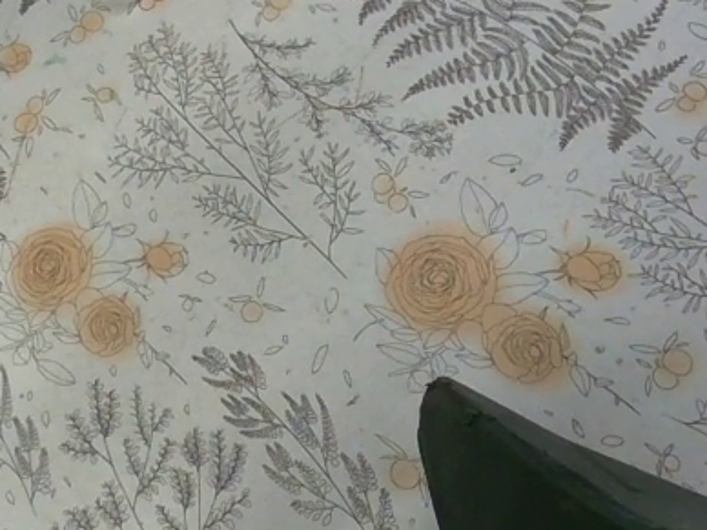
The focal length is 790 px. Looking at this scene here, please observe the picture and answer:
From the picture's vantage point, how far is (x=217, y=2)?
37.5cm

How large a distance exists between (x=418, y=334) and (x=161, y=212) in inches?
4.88

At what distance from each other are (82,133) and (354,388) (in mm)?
175

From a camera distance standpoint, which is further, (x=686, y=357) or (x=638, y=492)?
(x=686, y=357)

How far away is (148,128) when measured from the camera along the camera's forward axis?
35.9 cm

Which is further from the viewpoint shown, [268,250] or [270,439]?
[268,250]

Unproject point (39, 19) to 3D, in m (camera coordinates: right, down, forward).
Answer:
(-0.159, -0.126, 0.382)

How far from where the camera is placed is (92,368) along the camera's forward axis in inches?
12.88

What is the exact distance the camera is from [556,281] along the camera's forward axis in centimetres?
32.4

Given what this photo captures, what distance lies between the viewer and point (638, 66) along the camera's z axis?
1.142 feet

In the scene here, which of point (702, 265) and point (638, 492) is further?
point (702, 265)

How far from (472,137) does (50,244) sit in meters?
0.191

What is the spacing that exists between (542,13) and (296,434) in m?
0.205

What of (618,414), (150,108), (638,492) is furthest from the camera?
(150,108)

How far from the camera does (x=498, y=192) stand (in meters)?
0.337

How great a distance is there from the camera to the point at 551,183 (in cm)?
33.6

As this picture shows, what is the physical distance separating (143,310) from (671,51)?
0.240 meters

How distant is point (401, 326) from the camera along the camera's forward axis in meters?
0.324

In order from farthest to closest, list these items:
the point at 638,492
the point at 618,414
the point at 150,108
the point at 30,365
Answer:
the point at 150,108
the point at 30,365
the point at 618,414
the point at 638,492

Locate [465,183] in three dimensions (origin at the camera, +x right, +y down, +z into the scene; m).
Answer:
(0.044, -0.033, 0.339)

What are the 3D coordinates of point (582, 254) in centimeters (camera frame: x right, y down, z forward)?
(8.6, -0.4, 32.7)

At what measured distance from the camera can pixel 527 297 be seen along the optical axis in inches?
12.74

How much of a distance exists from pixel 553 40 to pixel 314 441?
194 millimetres
